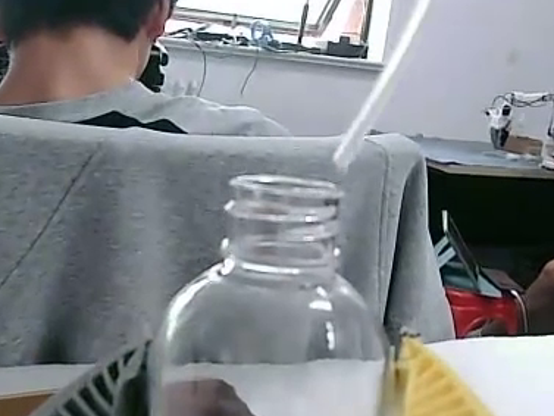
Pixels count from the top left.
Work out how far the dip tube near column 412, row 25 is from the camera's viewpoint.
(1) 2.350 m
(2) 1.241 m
(1) 2.350 m
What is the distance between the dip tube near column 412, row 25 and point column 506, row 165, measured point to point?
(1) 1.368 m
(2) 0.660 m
(2) 0.660 m
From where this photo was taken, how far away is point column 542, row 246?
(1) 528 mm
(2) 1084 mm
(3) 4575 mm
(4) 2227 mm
(4) 2227 mm
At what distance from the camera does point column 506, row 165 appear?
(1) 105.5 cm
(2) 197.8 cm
(2) 197.8 cm
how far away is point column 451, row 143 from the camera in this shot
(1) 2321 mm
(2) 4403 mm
(1) 2321 mm
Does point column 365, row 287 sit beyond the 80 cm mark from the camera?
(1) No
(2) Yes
(1) No
